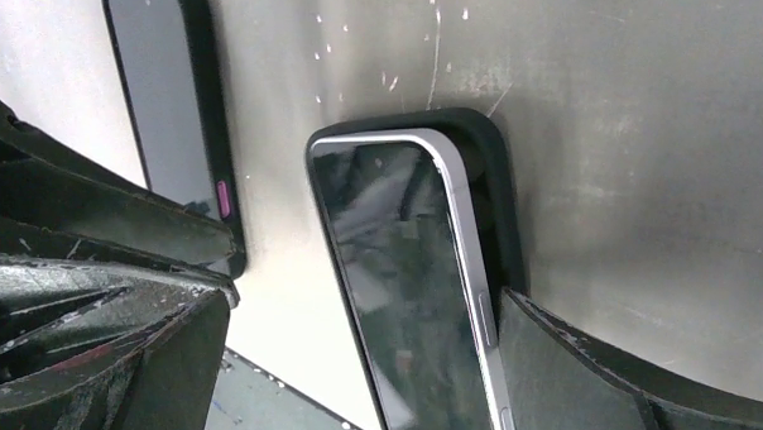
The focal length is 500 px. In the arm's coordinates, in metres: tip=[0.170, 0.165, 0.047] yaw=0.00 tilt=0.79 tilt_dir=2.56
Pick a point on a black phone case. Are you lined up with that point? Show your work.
Black phone case: at (492, 166)
Where the gripper would land if it went straight down: (396, 277)
Gap right in the image ≈ 0.023 m
Gap up in the image ≈ 0.041 m
Image right, in the arm's axes = (cos(yaw), sin(yaw)) = (cos(0.00), sin(0.00)) = (1.000, 0.000)
Image up, in the arm's axes = (-sin(yaw), cos(yaw)) = (0.000, 1.000)
Move = gap right · image right + gap up · image up = 0.023 · (1.000, 0.000) + 0.041 · (0.000, 1.000) = (0.023, 0.041) m
New position = tip + move = (0.170, 0.165) + (0.023, 0.041) = (0.193, 0.206) m
Length of the move = √(0.023² + 0.041²) = 0.047 m
Lined up (within 0.02 m)? 0.047 ≥ 0.02, so no
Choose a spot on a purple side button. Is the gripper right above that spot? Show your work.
Purple side button: at (224, 199)
Where the gripper would land if it went straight down: (396, 277)
Gap right in the image ≈ -0.119 m
Gap up in the image ≈ -0.010 m, ignoring height (the point only appears above the landing spot because of the viewpoint)
Image right, in the arm's axes = (cos(yaw), sin(yaw)) = (cos(0.00), sin(0.00)) = (1.000, 0.000)
Image up, in the arm's axes = (-sin(yaw), cos(yaw)) = (0.000, 1.000)
Move = gap right · image right + gap up · image up = -0.119 · (1.000, 0.000) + (-0.010) · (0.000, 1.000) = (-0.119, -0.010) m
New position = tip + move = (0.170, 0.165) + (-0.119, -0.010) = (0.051, 0.155) m
Length of the move = √((-0.119)² + (-0.010)²) = 0.119 m
Lined up (within 0.02 m)? 0.119 ≥ 0.02, so no
